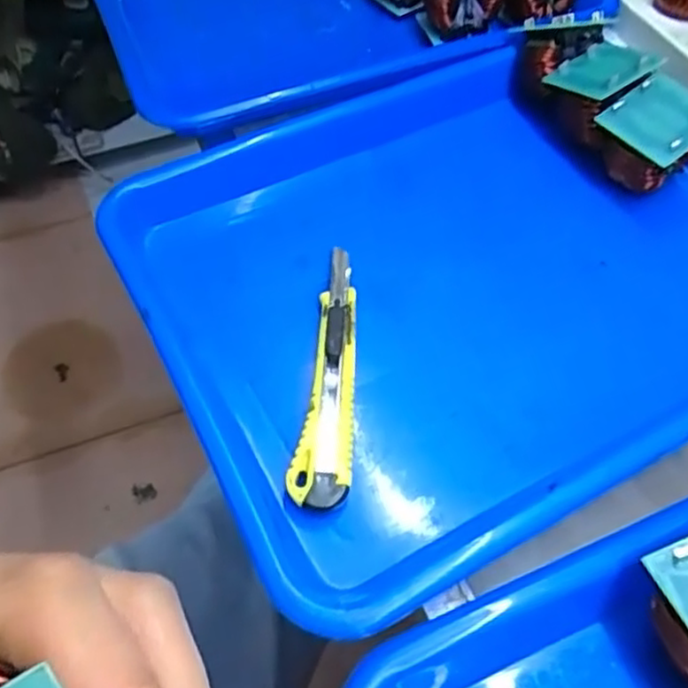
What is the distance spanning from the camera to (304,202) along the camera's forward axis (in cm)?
40.0

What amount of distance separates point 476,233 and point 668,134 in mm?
111

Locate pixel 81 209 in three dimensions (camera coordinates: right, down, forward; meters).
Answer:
(-0.578, -0.296, 1.493)

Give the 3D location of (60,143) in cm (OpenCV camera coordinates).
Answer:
(-57.8, -40.8, 137.4)

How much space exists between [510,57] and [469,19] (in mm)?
53

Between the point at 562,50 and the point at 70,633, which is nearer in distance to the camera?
the point at 70,633

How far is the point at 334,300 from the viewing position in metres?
0.345

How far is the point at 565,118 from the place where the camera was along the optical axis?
0.422 m

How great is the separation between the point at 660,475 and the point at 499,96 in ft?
0.822

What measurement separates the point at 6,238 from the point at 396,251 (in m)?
1.250

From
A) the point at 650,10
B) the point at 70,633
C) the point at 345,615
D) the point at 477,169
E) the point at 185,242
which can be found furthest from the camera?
the point at 650,10

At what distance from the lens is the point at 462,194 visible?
16.64 inches

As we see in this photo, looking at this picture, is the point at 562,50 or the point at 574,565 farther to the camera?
the point at 562,50

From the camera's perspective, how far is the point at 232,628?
1.701 feet

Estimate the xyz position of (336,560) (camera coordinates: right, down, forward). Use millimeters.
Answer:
(-3, 83, 280)

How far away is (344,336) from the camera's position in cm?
32.7

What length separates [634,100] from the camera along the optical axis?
38.3cm

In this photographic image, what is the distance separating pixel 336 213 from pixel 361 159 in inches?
1.58

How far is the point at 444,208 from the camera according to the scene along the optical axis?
42.1cm

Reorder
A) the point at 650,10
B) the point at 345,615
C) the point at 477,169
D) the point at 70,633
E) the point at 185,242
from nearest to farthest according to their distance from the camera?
the point at 70,633 < the point at 345,615 < the point at 185,242 < the point at 477,169 < the point at 650,10

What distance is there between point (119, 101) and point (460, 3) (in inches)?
41.01

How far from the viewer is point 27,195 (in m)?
1.471
